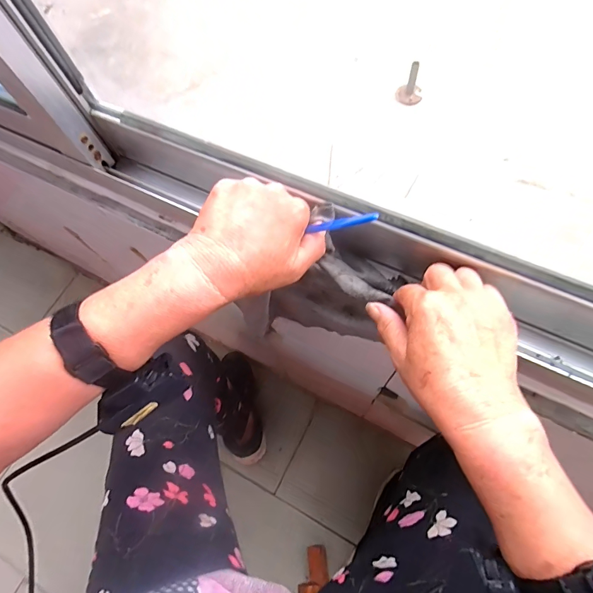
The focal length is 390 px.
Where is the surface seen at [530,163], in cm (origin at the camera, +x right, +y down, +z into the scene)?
(92.6, -52.4, 153.1)

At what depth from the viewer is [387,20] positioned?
191.5 cm

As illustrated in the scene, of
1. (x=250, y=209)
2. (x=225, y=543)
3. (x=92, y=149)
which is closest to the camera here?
(x=250, y=209)

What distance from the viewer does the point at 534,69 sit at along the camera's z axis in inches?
73.67

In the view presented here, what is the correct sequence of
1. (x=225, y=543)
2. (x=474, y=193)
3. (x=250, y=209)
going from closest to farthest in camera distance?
(x=250, y=209) < (x=225, y=543) < (x=474, y=193)

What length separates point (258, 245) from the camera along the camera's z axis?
0.29 meters

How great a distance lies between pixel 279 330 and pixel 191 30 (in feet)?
6.18

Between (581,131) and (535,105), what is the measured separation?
0.698 feet

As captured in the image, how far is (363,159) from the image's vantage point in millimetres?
1530

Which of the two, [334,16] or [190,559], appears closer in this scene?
[190,559]

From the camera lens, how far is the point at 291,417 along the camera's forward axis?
3.000 feet

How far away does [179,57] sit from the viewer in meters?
1.93

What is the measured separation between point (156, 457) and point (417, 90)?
1685mm

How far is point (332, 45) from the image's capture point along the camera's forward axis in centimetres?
181.2

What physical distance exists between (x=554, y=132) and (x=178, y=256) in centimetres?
183.6

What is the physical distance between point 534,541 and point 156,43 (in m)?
2.42

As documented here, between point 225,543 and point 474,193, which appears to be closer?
point 225,543

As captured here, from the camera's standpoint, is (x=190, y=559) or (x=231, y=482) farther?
(x=231, y=482)

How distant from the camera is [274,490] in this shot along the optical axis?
2.853ft

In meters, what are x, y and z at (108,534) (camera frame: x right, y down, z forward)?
(-0.219, 0.277, 0.451)

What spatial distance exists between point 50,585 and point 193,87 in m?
1.90

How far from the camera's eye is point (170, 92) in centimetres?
181.9

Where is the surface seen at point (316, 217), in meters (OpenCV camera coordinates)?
(0.018, -0.070, 0.345)
